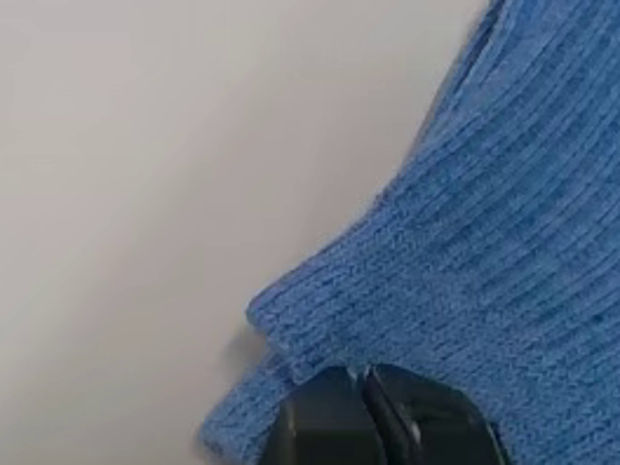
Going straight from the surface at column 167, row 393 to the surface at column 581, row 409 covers 0.048 m.
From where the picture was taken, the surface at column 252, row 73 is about 0.141 m away.
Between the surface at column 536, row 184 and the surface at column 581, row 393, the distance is 0.026 m.
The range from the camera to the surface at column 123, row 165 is 0.131 m.
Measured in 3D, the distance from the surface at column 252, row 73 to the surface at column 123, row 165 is 0.025 m.
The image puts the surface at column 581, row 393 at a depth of 0.099 m.
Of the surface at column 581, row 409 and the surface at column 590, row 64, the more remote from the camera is the surface at column 590, row 64.
